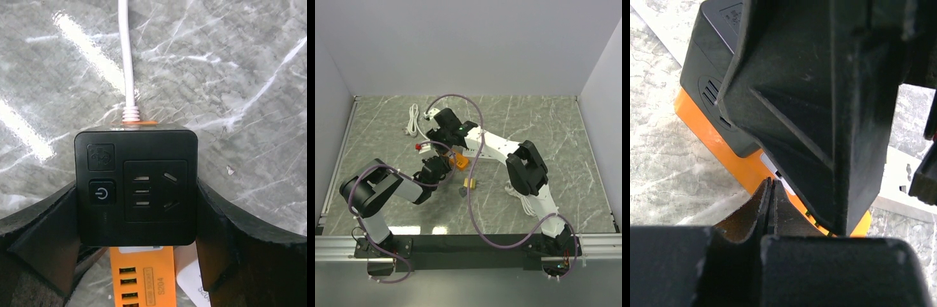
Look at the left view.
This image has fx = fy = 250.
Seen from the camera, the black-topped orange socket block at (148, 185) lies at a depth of 0.122m.
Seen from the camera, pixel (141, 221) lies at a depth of 0.125m.
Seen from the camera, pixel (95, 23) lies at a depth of 0.194m.
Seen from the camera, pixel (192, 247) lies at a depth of 0.208m.
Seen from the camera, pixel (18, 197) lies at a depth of 0.209m.
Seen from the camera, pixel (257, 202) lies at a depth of 0.226m.
